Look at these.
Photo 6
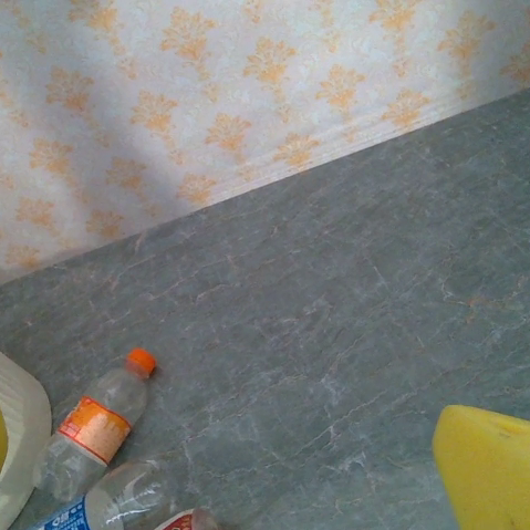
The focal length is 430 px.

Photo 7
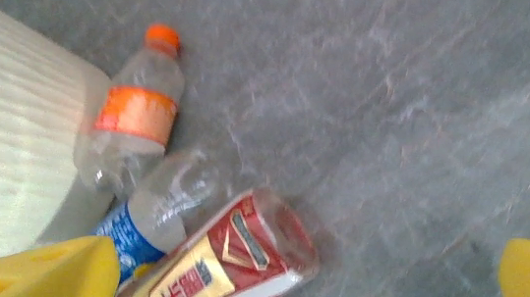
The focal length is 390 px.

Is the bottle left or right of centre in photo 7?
Left.

